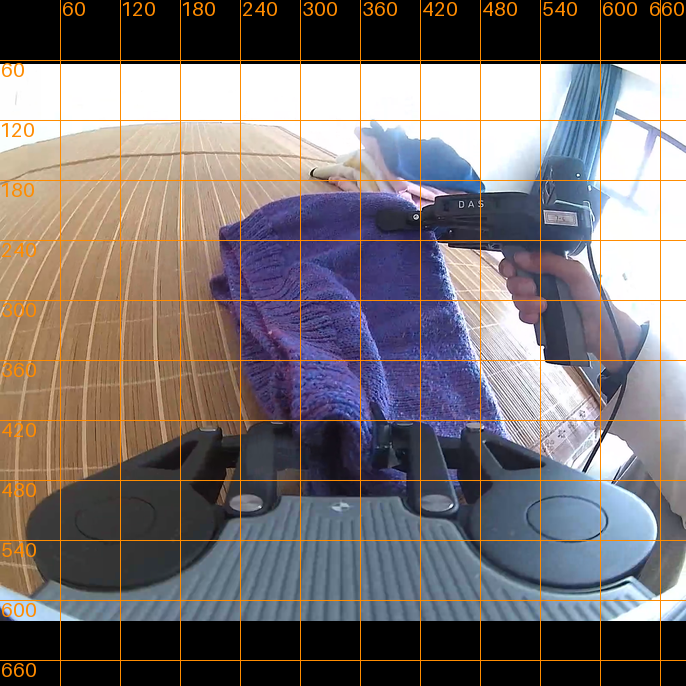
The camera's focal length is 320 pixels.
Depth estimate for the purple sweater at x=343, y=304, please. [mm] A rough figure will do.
188 mm

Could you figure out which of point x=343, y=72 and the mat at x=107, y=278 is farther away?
point x=343, y=72

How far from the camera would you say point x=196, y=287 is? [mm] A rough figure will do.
266 mm

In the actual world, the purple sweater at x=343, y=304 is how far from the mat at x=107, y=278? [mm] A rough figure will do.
228 mm

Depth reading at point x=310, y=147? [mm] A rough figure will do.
983 mm

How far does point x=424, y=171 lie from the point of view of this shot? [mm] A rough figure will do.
480 mm

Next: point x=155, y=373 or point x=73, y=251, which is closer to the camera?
point x=155, y=373

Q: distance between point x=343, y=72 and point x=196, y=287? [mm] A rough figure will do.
1810 mm

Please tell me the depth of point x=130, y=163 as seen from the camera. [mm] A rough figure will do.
517 mm

